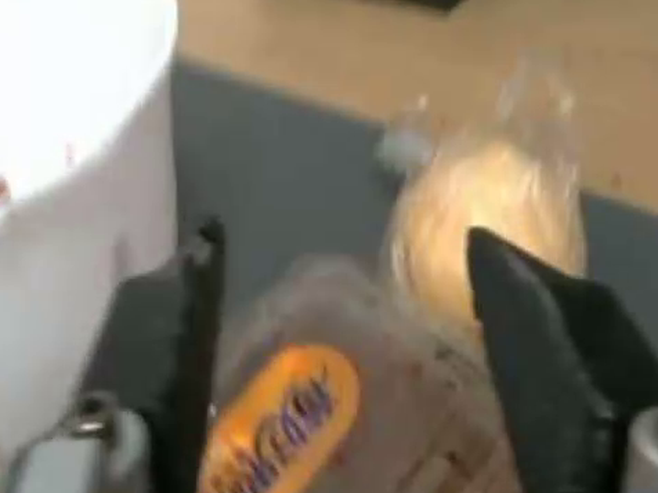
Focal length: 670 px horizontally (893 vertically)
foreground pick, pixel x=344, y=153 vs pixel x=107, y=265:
Pixel x=107, y=265
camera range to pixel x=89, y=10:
14 inches
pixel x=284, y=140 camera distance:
15 inches
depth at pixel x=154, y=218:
11 inches
